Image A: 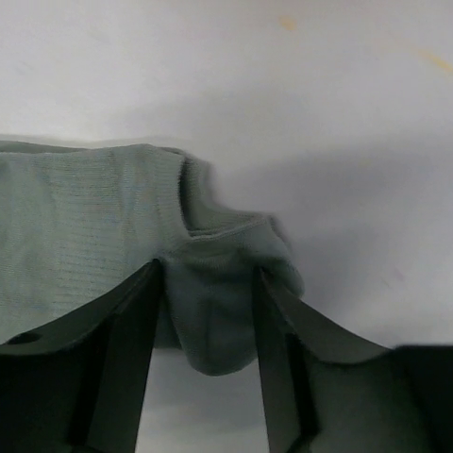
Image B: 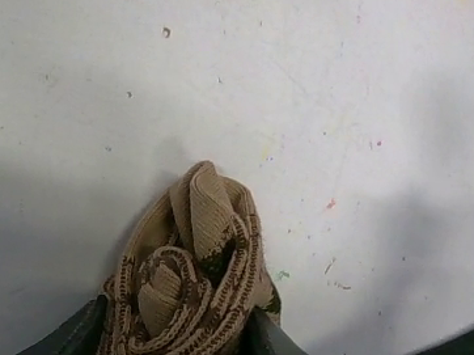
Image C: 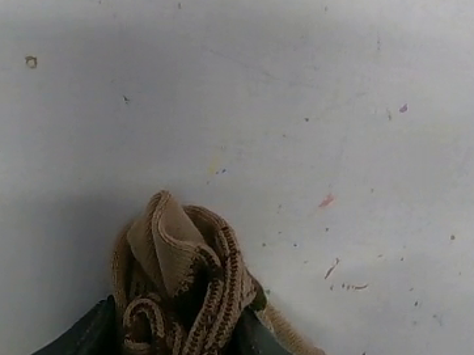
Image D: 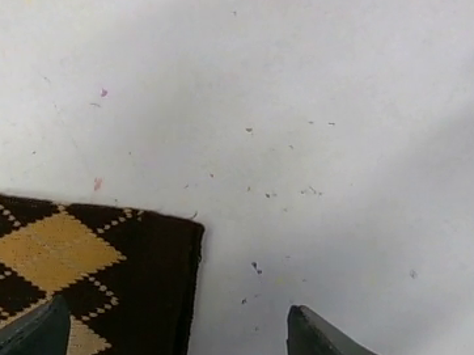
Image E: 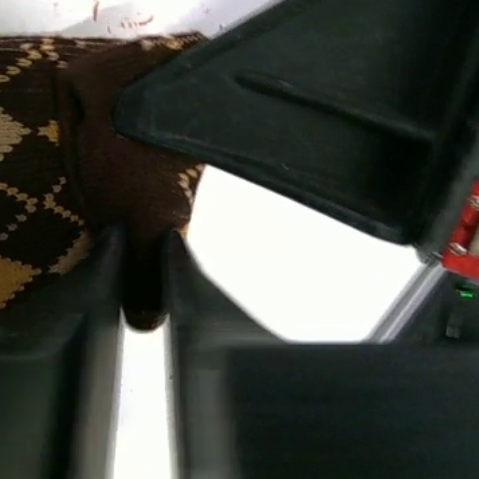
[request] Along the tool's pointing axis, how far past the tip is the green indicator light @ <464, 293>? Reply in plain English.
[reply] Close to 94 mm.
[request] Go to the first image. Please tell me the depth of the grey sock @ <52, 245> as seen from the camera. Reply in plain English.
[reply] The grey sock @ <52, 245> sits about 145 mm away.
